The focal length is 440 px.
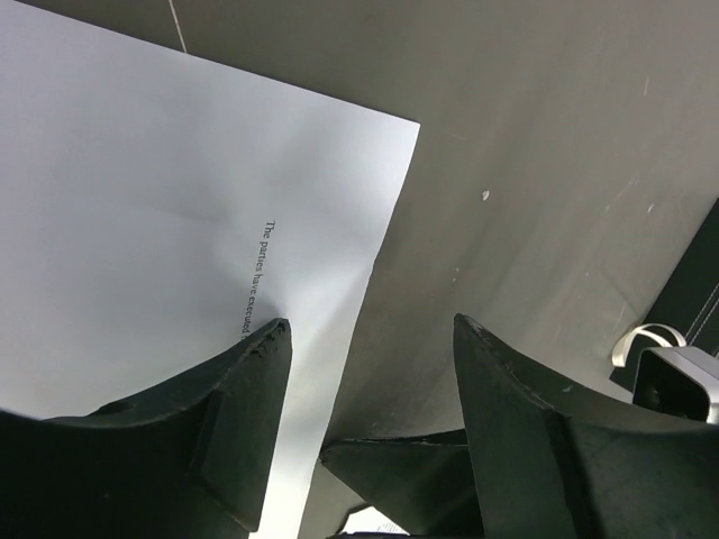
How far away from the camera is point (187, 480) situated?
0.069 m

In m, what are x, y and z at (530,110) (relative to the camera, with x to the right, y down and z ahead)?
(0.070, -0.068, 0.185)

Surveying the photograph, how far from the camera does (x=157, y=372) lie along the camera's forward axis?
0.408 ft

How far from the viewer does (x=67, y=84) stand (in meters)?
0.081

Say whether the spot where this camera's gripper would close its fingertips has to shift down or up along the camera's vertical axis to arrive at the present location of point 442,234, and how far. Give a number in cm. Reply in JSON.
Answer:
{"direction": "up", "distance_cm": 3.4}

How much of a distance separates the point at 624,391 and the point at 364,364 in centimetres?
55.5

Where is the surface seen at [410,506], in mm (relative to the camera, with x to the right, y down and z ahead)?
(21, 108, 199)

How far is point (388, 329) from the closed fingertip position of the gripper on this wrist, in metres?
0.042

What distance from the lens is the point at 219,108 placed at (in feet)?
0.332

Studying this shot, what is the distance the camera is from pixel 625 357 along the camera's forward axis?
0.503 m

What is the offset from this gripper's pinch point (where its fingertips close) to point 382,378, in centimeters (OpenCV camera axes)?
(0.7, 3.2, 5.7)

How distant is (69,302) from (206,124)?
0.170 ft

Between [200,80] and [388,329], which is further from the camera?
[388,329]

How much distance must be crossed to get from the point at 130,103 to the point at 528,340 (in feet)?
0.930

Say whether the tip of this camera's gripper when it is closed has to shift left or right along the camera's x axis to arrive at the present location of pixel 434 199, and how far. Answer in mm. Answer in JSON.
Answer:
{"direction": "right", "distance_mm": 26}

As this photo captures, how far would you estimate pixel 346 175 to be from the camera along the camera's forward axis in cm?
13.6

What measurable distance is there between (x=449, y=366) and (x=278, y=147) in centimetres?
17.1

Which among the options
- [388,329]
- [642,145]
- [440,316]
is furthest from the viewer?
[642,145]

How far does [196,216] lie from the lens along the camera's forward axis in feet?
0.363

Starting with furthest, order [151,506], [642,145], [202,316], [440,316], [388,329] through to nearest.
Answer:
[642,145] → [440,316] → [388,329] → [202,316] → [151,506]

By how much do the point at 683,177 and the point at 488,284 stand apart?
10.65 inches

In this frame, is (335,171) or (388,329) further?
(388,329)

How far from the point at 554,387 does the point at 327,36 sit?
0.326ft

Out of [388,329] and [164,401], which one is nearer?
[164,401]

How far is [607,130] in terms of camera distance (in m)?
0.240

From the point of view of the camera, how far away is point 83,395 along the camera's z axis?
0.112m

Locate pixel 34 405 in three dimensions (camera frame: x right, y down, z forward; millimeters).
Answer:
(-81, 33, 106)
